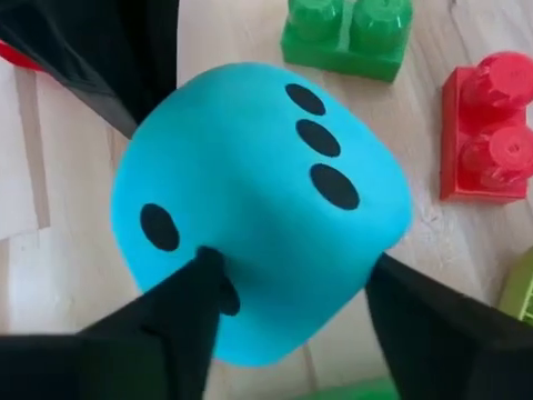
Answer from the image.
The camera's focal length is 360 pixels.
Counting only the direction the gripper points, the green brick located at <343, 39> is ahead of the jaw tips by 10 cm.
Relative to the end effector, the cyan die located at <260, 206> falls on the left.
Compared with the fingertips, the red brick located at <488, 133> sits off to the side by 8 cm to the right.
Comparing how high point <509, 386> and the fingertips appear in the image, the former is lower.
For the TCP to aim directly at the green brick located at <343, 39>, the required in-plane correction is 3 cm to the right and 7 cm up.
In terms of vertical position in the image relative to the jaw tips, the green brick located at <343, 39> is further up.
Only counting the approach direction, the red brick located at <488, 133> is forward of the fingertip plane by 5 cm.
